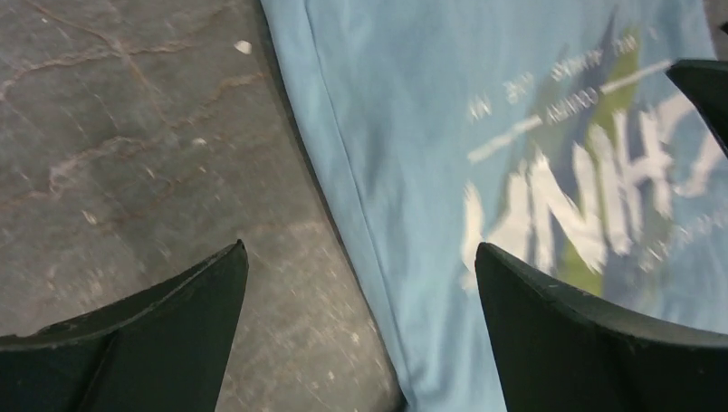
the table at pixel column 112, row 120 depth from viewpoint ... 178 mm
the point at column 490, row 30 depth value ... 278 mm
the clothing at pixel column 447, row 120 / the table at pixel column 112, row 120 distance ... 192 mm
